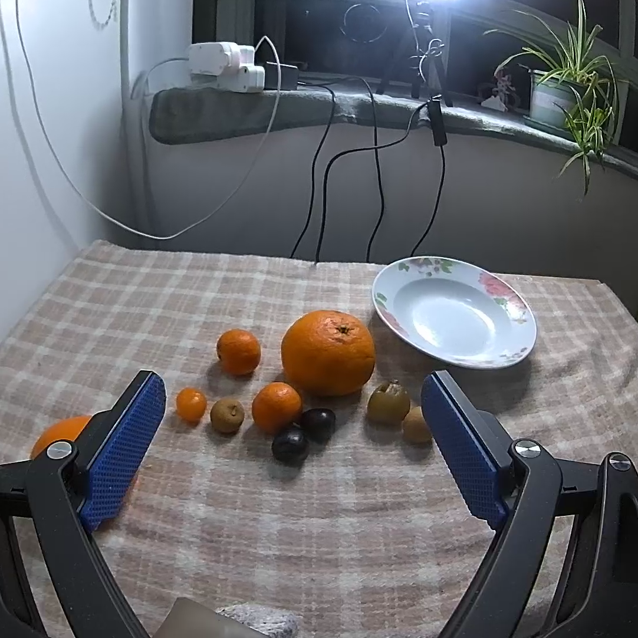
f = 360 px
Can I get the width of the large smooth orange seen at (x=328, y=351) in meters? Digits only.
0.072
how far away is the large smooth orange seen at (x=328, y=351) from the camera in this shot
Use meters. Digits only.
0.258
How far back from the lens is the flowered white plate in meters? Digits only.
0.372
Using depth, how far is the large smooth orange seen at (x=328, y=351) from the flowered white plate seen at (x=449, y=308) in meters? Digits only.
0.186
